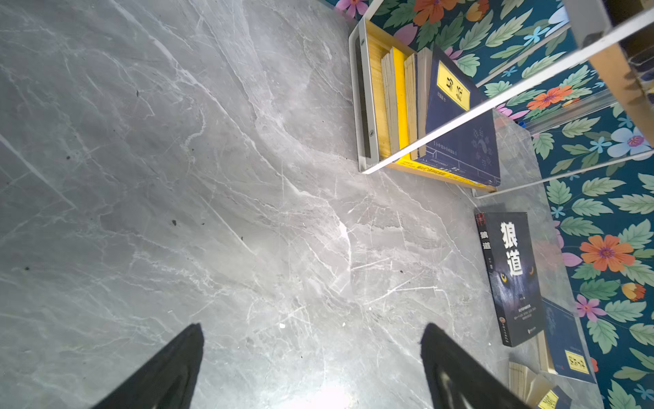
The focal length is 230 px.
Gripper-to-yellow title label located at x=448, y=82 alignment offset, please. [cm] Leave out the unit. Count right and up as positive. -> (+18.0, +9.0)
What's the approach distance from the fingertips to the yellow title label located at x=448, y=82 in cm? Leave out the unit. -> 27.0
